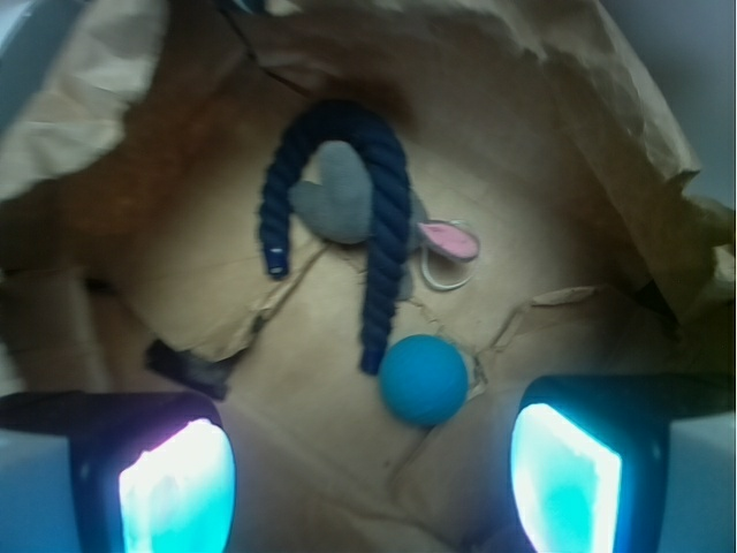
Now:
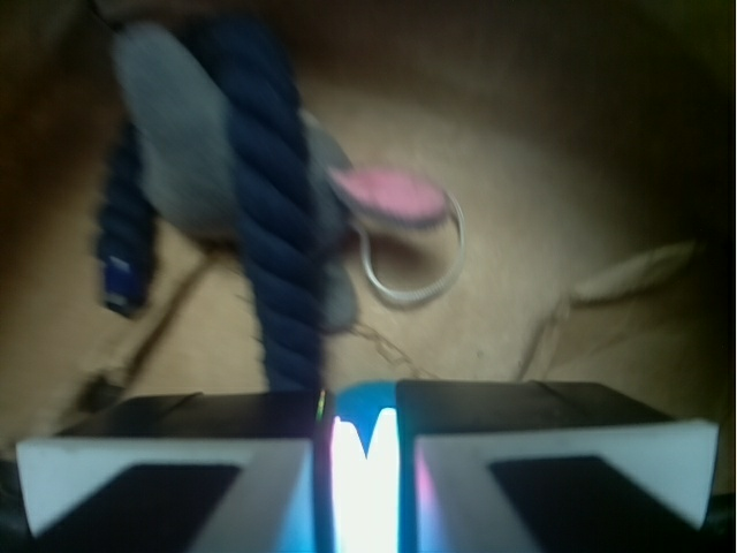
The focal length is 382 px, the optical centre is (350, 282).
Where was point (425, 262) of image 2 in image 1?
[456, 267]
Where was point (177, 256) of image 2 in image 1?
[304, 243]
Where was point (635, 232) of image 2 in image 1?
[577, 266]
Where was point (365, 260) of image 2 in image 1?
[423, 263]
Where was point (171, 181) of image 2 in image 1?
[332, 218]
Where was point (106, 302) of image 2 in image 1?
[268, 271]
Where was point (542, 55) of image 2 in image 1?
[546, 160]
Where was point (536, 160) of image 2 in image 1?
[530, 215]
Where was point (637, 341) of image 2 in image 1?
[563, 327]
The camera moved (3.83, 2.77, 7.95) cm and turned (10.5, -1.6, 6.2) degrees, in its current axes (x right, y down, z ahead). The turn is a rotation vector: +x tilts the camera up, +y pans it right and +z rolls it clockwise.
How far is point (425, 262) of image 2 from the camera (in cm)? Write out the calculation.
Same point in image 1: (456, 267)
Lens distortion: small
Without the rotation = (456, 267) rotated by (-10.5, 1.6, -6.2) degrees = (470, 325)
Shift in y = 325 − 262 = 63 px
Pixels from centre = 325 − 282 = 43 px
Depth = (focal length × move down − pixels from centre × move ahead) ÷ shift = (382 × 2.77 − 43 × 7.95) ÷ 63 = (1058.14 − 341.85) ÷ 63 = 716.29 ÷ 63 = 11.4 cm
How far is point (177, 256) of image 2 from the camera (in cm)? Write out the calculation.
Same point in image 1: (304, 243)
Lens distortion: small
Without the rotation = (304, 243) rotated by (-10.5, 1.6, -6.2) degrees = (315, 318)
Shift in x = 315 − 177 = 138 px
Pixels from centre = 315 − 350 = -35 px
Depth = (focal length × move right − pixels from centre × move ahead) ÷ shift = (382 × 3.83 − (-35) × 7.95) ÷ 138 = (1463.06 − (-278.25)) ÷ 138 = 1741.31 ÷ 138 = 12.6 cm
